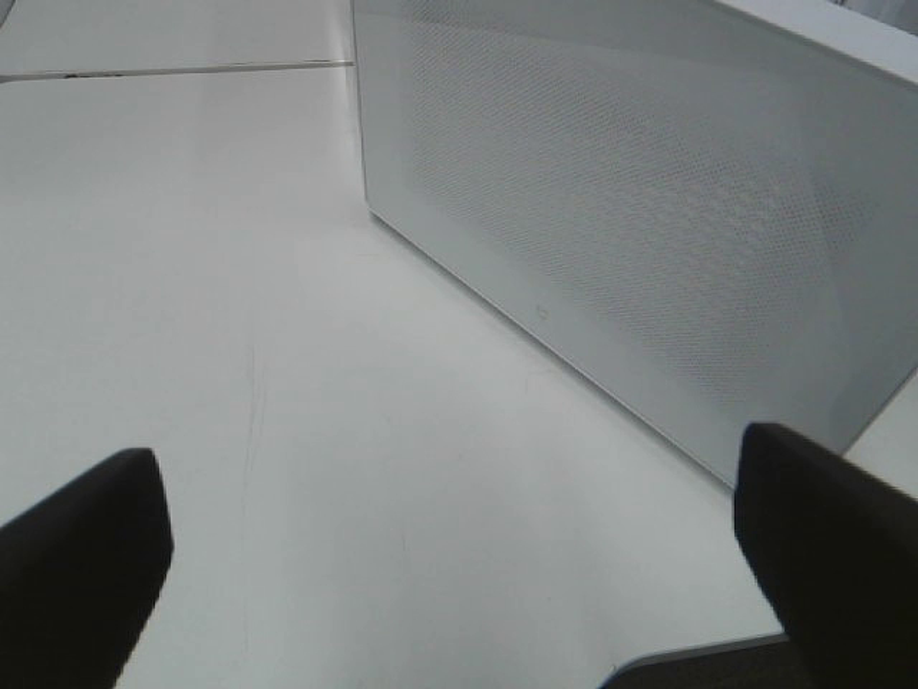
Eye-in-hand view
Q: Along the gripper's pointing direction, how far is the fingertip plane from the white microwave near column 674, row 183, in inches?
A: Close to 8.5 in.
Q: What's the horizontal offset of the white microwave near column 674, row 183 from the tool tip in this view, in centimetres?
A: Approximately 10.1 cm to the right.
